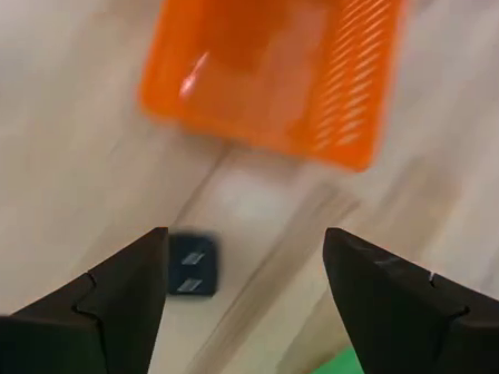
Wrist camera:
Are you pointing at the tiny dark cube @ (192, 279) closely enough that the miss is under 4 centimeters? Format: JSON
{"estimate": false}

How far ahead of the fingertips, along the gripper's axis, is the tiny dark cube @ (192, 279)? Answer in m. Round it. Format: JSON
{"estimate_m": 0.07}

